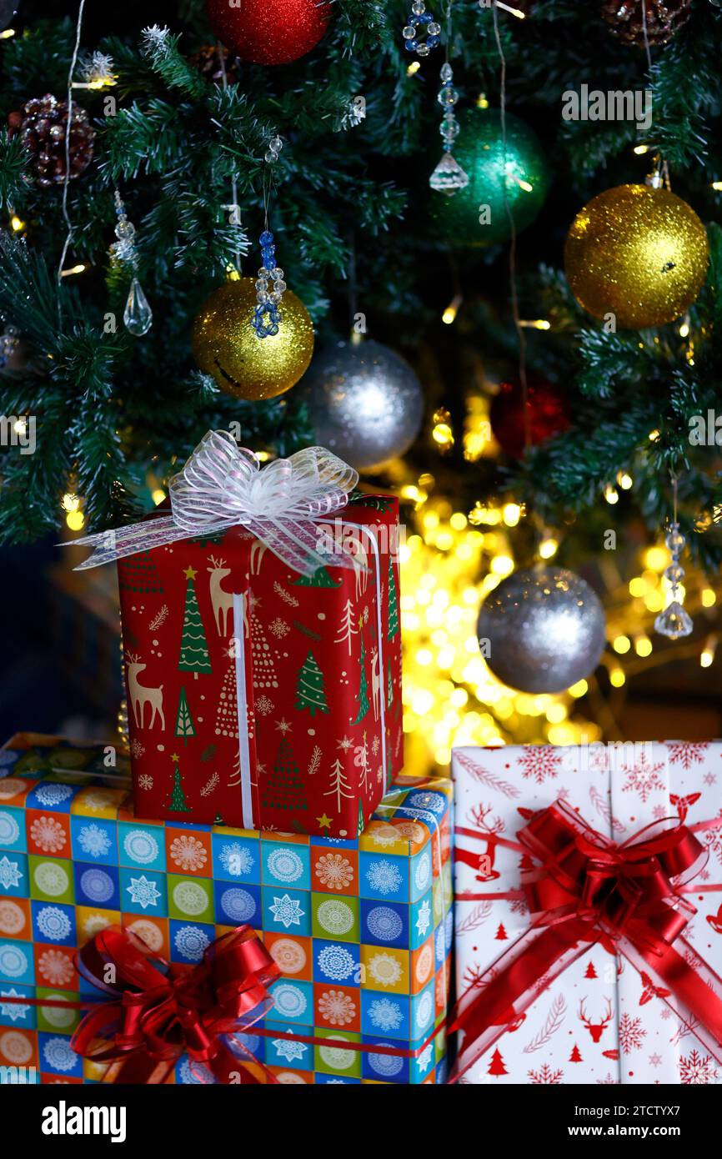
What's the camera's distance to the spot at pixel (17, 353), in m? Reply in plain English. About 1.034 metres from the camera.
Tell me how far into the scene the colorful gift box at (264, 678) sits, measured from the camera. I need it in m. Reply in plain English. Looks like 0.905 metres.
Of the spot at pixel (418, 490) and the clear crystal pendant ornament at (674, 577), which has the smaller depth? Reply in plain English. The clear crystal pendant ornament at (674, 577), I think.
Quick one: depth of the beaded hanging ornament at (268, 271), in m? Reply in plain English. I'd say 0.952 metres.
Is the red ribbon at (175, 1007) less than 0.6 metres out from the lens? No
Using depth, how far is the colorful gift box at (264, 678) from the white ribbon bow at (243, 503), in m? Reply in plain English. Close to 0.098 metres.
